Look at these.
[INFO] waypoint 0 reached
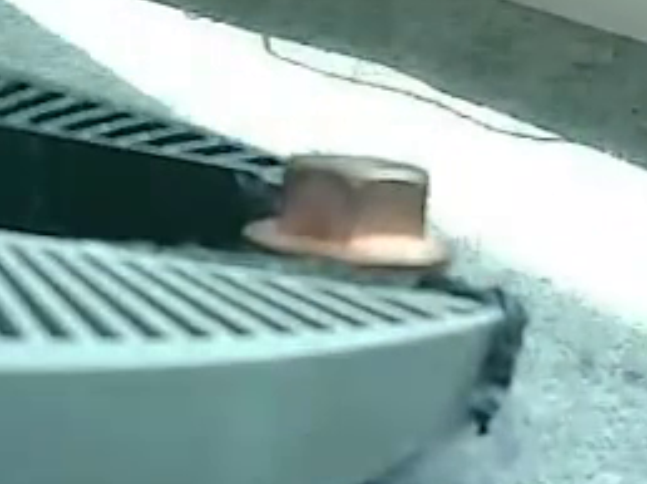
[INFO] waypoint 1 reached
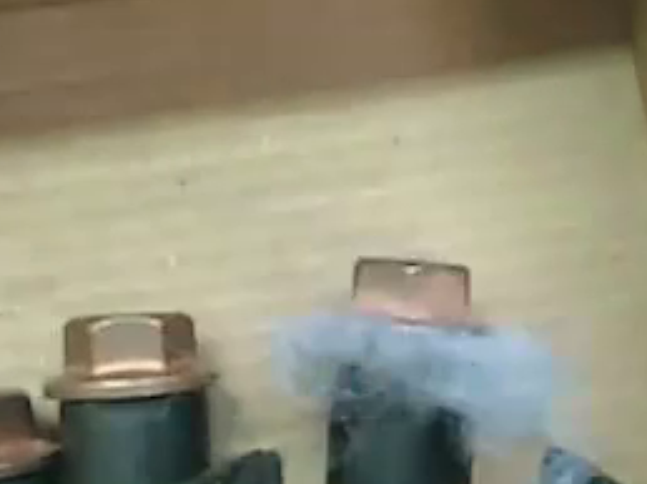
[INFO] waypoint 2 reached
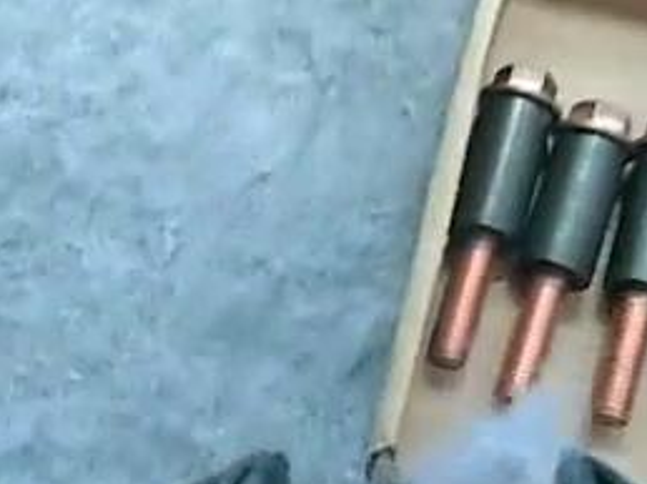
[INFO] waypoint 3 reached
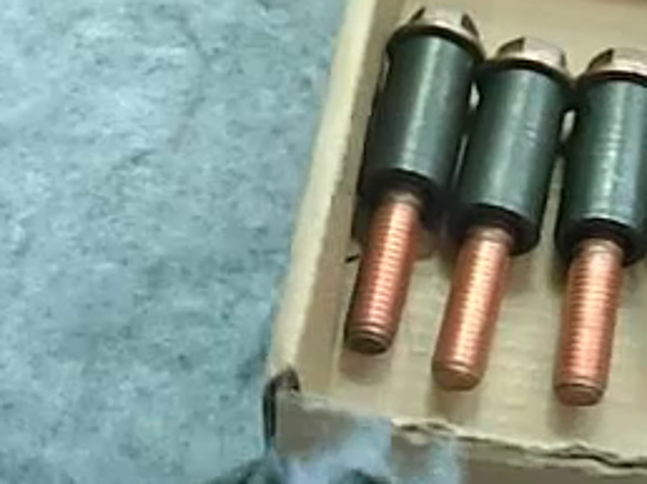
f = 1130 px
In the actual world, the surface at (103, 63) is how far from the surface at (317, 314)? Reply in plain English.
10.1 cm
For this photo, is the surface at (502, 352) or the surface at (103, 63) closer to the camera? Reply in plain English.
The surface at (502, 352) is nearer.
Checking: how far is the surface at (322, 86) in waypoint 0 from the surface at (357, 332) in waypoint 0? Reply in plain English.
Best guess: 38.2 cm.
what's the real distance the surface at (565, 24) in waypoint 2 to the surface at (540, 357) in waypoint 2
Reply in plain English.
Looks like 9.2 cm.
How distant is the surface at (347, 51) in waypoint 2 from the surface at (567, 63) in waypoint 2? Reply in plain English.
It comes to 5.7 cm.
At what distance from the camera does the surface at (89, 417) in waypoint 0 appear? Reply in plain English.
Depth: 8.1 cm.
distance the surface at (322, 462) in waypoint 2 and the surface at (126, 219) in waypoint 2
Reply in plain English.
7.5 cm
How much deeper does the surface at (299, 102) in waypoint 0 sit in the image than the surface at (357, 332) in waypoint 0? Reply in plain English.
36.4 cm farther.
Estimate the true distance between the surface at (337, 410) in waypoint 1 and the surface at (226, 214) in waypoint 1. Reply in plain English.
approx 3.3 cm
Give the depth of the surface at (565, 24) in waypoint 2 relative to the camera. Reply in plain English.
Maybe 29.3 cm.
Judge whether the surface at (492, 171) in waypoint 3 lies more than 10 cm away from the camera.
Yep.
